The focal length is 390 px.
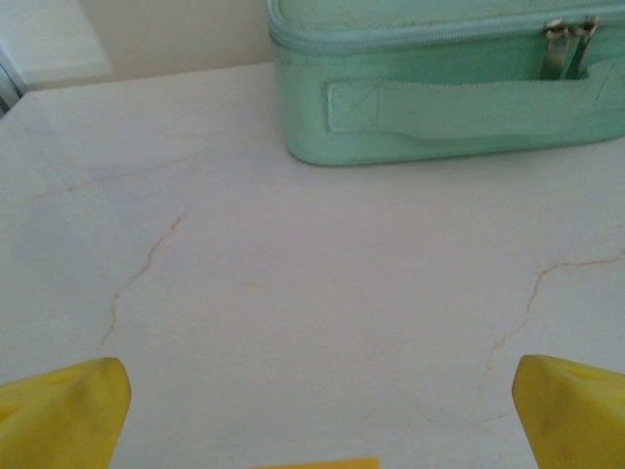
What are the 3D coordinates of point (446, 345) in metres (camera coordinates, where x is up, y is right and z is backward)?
(-0.050, 0.060, -0.170)

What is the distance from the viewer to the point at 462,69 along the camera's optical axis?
216mm

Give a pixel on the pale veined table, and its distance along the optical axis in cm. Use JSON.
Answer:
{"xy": [293, 264], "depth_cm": 21.1}

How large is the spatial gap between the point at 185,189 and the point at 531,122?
22.9 centimetres

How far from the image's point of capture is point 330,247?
217 millimetres

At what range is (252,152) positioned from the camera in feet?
0.947

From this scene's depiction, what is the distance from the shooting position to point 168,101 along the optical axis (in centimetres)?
36.3

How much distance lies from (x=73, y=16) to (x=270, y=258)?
36.2 centimetres

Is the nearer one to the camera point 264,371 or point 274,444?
point 274,444

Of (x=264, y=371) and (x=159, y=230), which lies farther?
(x=159, y=230)

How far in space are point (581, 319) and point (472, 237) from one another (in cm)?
6.4

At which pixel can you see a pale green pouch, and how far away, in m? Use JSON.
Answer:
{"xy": [439, 137], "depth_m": 0.236}

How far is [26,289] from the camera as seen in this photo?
0.711 ft

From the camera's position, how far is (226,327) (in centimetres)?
18.7

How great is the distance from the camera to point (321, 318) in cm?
18.6

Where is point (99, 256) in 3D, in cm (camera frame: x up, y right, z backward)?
(-1.3, -12.8, -22.9)

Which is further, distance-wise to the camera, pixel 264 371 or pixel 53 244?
pixel 53 244

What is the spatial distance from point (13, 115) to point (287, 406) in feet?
1.321

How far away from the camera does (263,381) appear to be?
0.548ft
